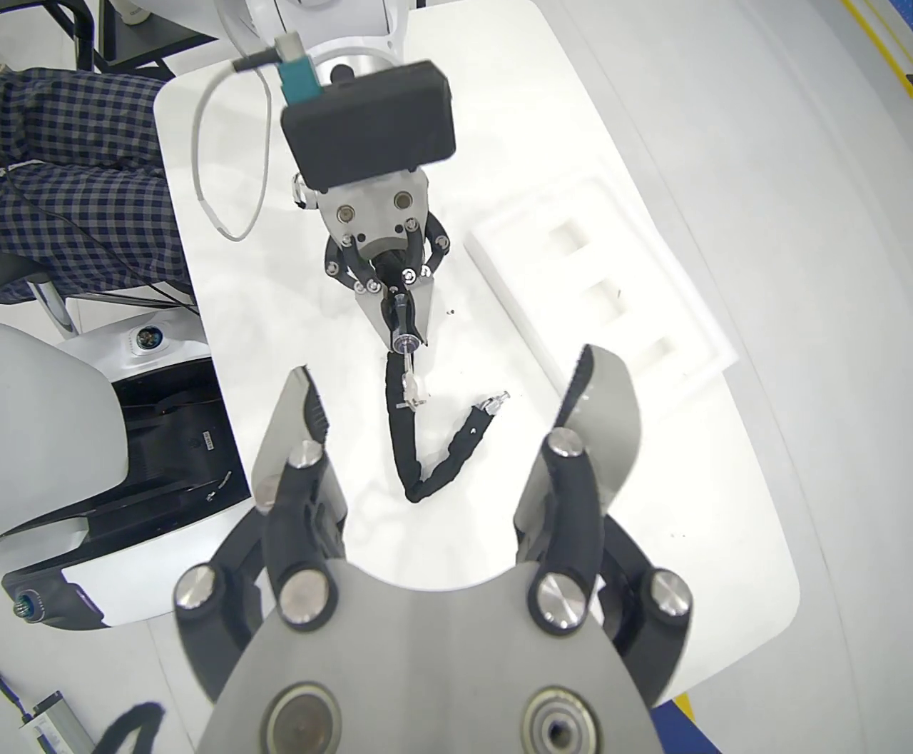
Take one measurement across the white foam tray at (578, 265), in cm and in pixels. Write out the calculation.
Actual span ≈ 32.4 cm
Edges: (530, 191), (671, 409)
Span in the image = sqrt((671 - 530)^2 + (409 - 191)^2) = 260 px
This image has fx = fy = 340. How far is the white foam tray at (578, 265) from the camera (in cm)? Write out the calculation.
Depth = focal length * actual span / span in the image = 340 * 32.4 / 260 = 42.4 cm
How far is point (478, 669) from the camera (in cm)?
5.1
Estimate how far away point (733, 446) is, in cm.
42.4
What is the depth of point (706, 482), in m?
0.418
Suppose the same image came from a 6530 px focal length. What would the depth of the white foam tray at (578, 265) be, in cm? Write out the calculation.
Depth = focal length * actual span / span in the image = 6530 * 32.4 / 260 = 813.7 cm
